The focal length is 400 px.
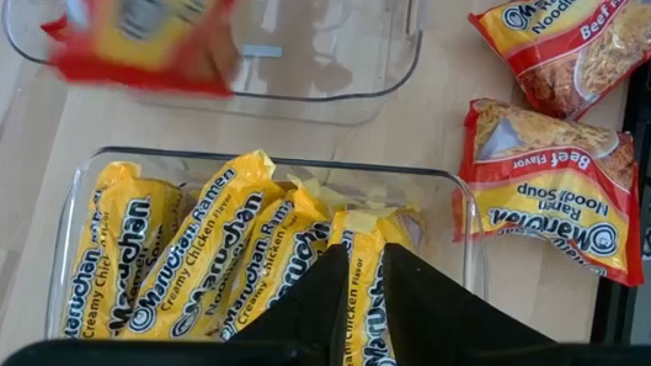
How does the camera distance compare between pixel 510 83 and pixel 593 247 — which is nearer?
pixel 593 247

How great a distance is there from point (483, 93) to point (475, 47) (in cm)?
4.1

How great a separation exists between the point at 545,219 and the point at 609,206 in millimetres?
46

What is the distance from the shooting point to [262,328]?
61 millimetres

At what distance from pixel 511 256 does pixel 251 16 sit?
301 millimetres

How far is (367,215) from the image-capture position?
0.23 m

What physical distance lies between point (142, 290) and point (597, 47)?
14.33 inches

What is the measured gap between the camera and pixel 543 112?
321 mm

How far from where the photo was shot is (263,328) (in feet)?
0.20

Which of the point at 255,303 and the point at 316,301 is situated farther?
the point at 255,303

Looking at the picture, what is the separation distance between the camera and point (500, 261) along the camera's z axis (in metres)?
0.32

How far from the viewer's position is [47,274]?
0.33 metres

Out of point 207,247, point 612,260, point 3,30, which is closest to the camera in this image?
point 207,247

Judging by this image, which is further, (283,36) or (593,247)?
(283,36)

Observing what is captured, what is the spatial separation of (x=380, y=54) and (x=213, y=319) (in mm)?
249

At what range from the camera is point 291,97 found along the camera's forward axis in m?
0.34

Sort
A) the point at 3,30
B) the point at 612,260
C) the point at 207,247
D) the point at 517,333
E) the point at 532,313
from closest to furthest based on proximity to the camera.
the point at 517,333
the point at 207,247
the point at 612,260
the point at 532,313
the point at 3,30

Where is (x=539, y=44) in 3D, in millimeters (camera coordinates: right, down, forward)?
(162, -104, 301)

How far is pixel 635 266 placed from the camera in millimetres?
272

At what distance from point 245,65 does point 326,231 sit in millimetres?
181

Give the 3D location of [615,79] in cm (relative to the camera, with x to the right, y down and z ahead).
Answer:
(22.5, -8.0, 30.6)

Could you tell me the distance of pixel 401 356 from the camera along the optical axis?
0.09 metres

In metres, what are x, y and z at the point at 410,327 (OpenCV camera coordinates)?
(0.017, 0.029, 0.079)
